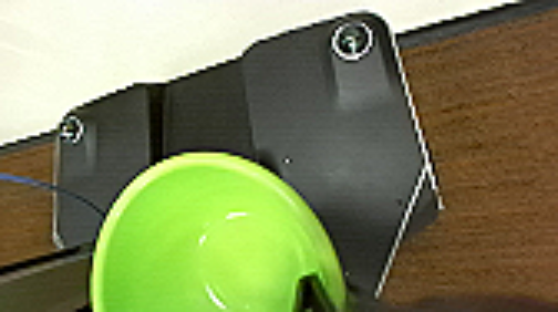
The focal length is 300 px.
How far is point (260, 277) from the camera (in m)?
0.16
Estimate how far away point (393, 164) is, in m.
0.38
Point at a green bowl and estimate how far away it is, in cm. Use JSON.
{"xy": [217, 237], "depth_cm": 17.6}
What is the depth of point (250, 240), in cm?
17.0
